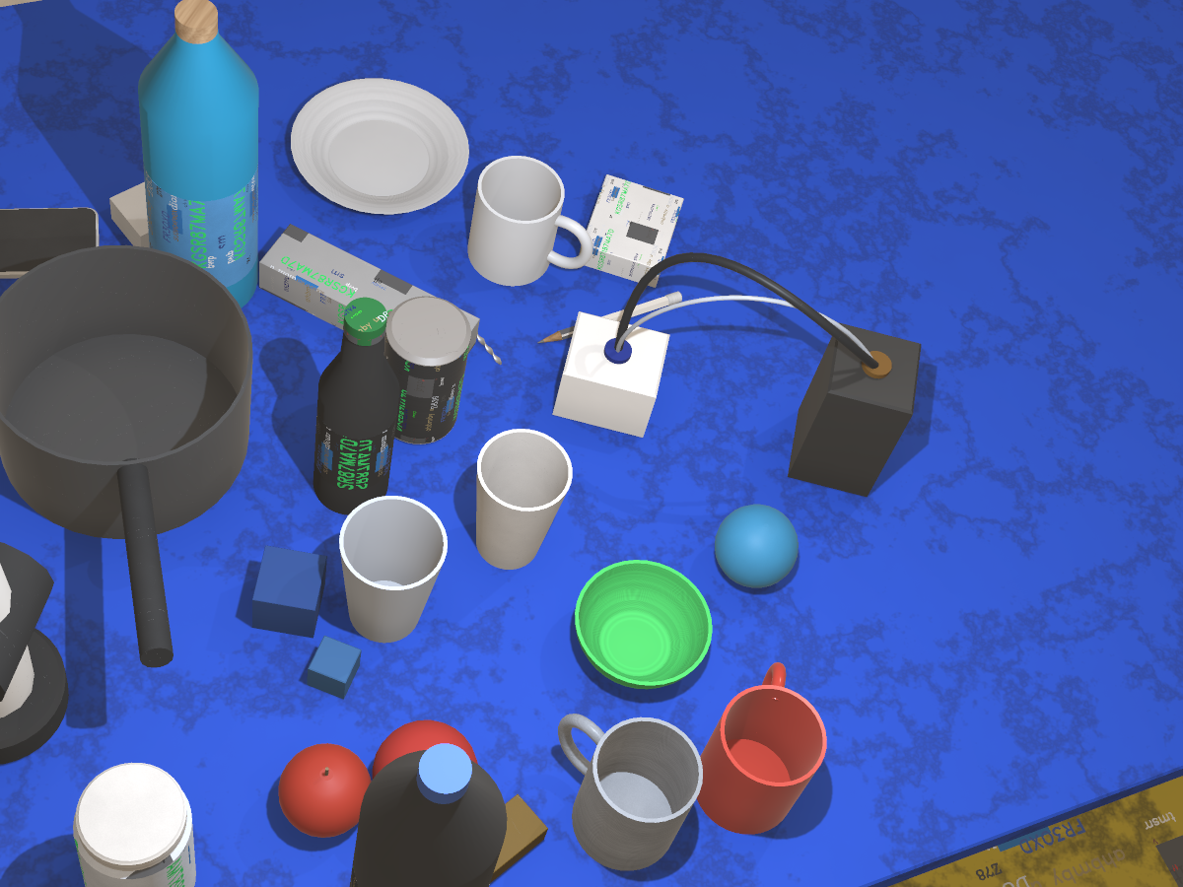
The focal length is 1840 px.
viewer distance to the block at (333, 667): 4.5 feet
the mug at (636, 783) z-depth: 4.5 feet
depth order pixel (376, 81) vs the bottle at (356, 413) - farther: pixel (376, 81)
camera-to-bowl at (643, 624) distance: 4.8 feet
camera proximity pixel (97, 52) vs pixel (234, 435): pixel (234, 435)
